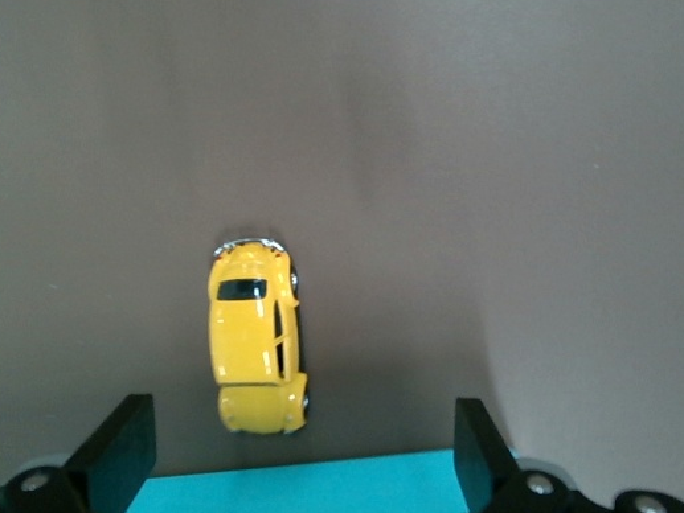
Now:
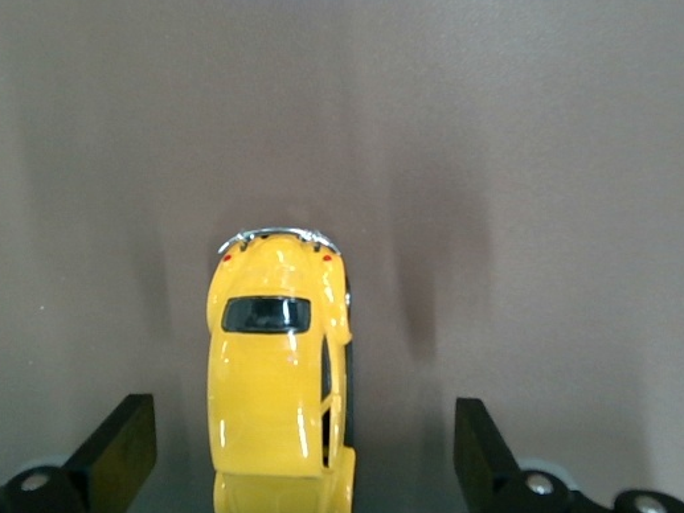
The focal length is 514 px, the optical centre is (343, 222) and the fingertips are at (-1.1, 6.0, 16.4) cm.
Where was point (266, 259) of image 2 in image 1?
[242, 257]
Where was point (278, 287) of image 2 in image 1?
[250, 273]
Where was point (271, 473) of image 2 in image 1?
[248, 378]
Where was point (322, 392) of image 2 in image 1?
[275, 333]
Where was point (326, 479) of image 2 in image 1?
[283, 387]
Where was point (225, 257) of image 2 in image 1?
[218, 257]
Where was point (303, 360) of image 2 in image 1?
[264, 316]
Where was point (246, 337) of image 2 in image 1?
[231, 303]
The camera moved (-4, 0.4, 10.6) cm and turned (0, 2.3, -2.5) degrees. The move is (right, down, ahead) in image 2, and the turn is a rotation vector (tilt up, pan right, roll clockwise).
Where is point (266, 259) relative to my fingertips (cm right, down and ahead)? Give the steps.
Same point in image 1: (242, 257)
Lens distortion: small
Without the rotation = (242, 257) rotated by (0, -2.3, 2.5) degrees = (219, 252)
Parallax in x = 219 - 266 = -47 px
Pixels from centre = 219 - 343 = -124 px
Depth = (focal length · move right - pixels from centre · move ahead) / parallax = (514 · (-4) - (-124) · 10.6) / (-47) = (-2056 - (-1314.4)) / (-47) = -741.6 / (-47) = 15.8 cm
Right of the camera = (x - centre x) · depth / focal length = (266 - 343) · 15.8 / 514 = -2.4 cm
Down from the camera = (y - centre y) · depth / focal length = (259 - 222) · 15.8 / 514 = 1.1 cm
Offset = (right, down, depth) - fingertips = (-2.4, 1.1, 15.8) - (-1.1, 6.0, 16.4) = (-1.3, -4.9, -0.6) cm
Between the fingers? no
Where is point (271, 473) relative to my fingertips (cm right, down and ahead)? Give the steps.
Same point in image 1: (248, 378)
Lens distortion: small
Without the rotation = (248, 378) rotated by (0, -2.3, 2.5) degrees = (220, 375)
Parallax in y = 375 - 473 = -98 px
Pixels from centre = 375 - 222 = 153 px
Depth = (focal length · move down - pixels from centre · move ahead) / parallax = (514 · 0.4 - 153 · 10.6) / (-98) = (205.6 - 1621.8) / (-98) = -1416.2 / (-98) = 14.5 cm
Right of the camera = (x - centre x) · depth / focal length = (271 - 343) · 14.5 / 514 = -2.0 cm
Down from the camera = (y - centre y) · depth / focal length = (473 - 222) · 14.5 / 514 = 7.1 cm
Offset = (right, down, depth) - fingertips = (-2.0, 7.1, 14.5) - (-1.1, 6.0, 16.4) = (-0.9, 1.1, -1.9) cm
Between the fingers? yes
